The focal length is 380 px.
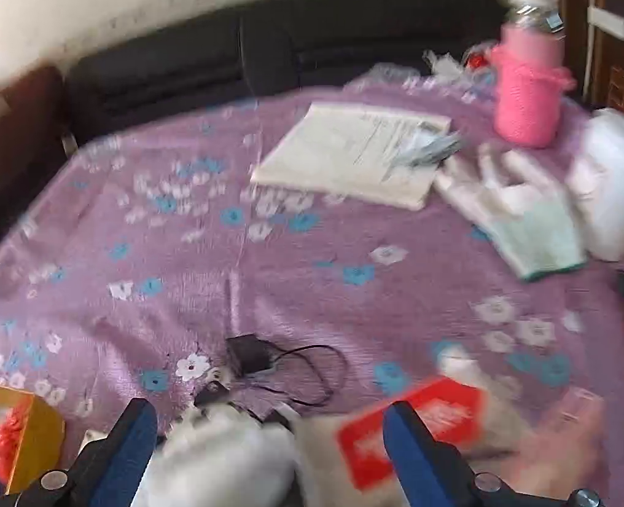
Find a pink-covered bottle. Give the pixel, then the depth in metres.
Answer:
[527,88], 0.339 metres

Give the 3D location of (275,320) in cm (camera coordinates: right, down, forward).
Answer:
(-2.6, 4.8, 26.9)

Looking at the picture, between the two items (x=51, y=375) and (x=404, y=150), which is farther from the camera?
(x=404, y=150)

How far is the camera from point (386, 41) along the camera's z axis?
46.51 inches

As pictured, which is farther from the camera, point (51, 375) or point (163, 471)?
point (51, 375)

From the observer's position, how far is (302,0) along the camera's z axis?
3.781ft

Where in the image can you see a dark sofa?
[275, 45]

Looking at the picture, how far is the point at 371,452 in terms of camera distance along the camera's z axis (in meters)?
0.171

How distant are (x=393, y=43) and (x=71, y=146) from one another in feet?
4.369

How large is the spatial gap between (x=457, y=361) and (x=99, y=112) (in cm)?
162.6

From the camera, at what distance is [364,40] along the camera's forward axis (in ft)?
3.895

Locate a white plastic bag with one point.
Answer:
(619,180)

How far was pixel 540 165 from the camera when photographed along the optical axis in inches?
14.16

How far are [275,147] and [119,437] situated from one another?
1.365 ft

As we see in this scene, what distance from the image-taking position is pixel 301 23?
117.6 centimetres

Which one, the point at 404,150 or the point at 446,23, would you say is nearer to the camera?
the point at 404,150

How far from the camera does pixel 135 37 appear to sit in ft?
4.152

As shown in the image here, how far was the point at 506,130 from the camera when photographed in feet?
1.307

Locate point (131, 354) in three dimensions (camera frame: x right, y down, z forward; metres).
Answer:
(-0.141, 0.077, 0.264)

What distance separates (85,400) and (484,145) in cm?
43.8
